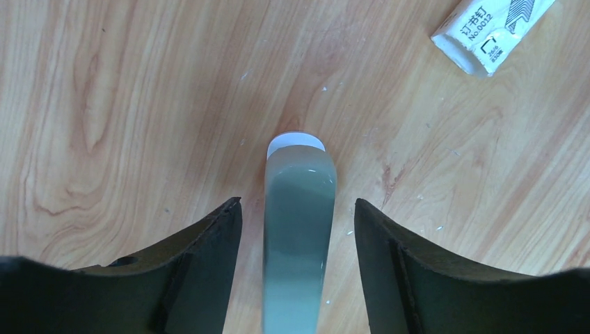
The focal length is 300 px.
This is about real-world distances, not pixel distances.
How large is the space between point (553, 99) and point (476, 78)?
48 mm

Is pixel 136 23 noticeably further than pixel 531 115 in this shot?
No

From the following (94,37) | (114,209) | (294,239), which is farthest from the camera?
(114,209)

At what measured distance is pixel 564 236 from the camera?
0.186 meters

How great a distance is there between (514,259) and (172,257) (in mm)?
204

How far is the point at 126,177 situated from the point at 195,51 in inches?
2.95

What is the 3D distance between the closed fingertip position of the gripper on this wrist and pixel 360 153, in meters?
0.045

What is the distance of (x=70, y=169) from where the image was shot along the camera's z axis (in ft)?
0.509

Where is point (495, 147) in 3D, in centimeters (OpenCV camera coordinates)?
(10.9, -1.3, 16.7)

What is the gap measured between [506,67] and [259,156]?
138 mm

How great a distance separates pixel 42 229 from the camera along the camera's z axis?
163mm

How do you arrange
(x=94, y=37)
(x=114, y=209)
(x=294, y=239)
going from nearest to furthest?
(x=294, y=239), (x=94, y=37), (x=114, y=209)

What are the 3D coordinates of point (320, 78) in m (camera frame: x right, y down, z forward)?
(0.010, -0.046, 0.151)

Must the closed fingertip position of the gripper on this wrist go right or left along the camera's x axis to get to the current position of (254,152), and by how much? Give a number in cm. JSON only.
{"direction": "left", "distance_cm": 2.3}

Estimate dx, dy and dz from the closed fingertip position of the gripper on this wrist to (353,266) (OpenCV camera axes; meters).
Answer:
(0.034, 0.041, 0.033)

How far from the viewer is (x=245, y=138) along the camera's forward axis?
0.515 ft

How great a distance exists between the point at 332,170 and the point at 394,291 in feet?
0.153

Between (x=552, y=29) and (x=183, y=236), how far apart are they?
19.9 cm

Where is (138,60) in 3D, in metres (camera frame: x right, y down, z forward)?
(-0.078, -0.052, 0.144)

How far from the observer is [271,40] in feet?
0.476

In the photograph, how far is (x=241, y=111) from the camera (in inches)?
6.04

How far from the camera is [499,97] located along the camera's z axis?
0.160 meters

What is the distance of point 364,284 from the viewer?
126 millimetres

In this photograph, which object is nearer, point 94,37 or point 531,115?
point 94,37

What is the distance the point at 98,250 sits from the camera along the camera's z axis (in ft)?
0.552

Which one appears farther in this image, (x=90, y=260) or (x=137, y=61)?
(x=90, y=260)

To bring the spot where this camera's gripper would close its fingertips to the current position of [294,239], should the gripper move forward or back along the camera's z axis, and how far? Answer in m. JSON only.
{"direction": "back", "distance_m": 0.030}
